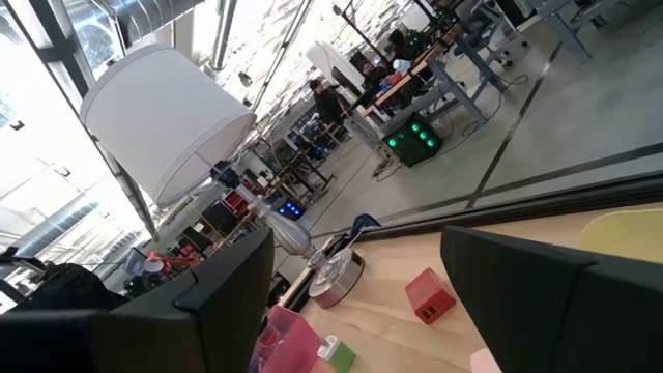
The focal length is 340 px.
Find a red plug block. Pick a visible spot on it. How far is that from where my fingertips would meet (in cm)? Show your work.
Where the fingertips would meet: at (364, 242), depth ≈ 10.9 cm
Red plug block: at (431, 299), depth ≈ 39.3 cm
Forward = object depth - fingertip depth = 39.3 - 10.9 = 28.4 cm
Right of the fingertips ≈ 10.7 cm
Down from the fingertips ≈ 11.6 cm
Distance = sqrt(forward^2 + right^2 + down^2) = sqrt(28.4^2 + 10.7^2 + 11.6^2) = 32.5 cm
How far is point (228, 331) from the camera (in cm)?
7.0
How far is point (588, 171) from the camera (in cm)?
165.6
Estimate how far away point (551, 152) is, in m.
2.01
